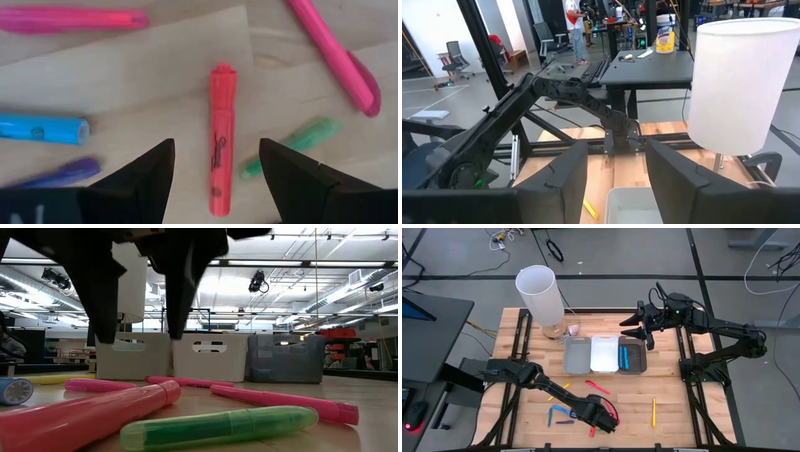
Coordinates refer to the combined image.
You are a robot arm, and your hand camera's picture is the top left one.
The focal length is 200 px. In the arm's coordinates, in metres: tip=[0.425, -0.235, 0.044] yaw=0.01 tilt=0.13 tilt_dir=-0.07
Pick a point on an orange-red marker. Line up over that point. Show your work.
Orange-red marker: at (221, 140)
Spot straight below the gripper: (208, 123)
Gap right in the picture ≈ 0.008 m
Gap up in the picture ≈ -0.011 m
Picture right, in the arm's axes = (cos(yaw), sin(yaw)) = (cos(0.01), sin(0.01)) = (1.000, 0.010)
Picture up, in the arm's axes = (-sin(yaw), cos(yaw)) = (-0.010, 1.000)
Move = gap right × picture right + gap up × picture up = 0.008 × (1.000, 0.010) + (-0.011) × (-0.010, 1.000) = (0.008, -0.011) m
Goal = tip + move = (0.425, -0.235) + (0.008, -0.011) = (0.433, -0.246) m
Length of the move = √(0.008² + (-0.011)²) = 0.014 m
Lined up to begin with (within 0.02 m)? 0.014 < 0.02, so yes
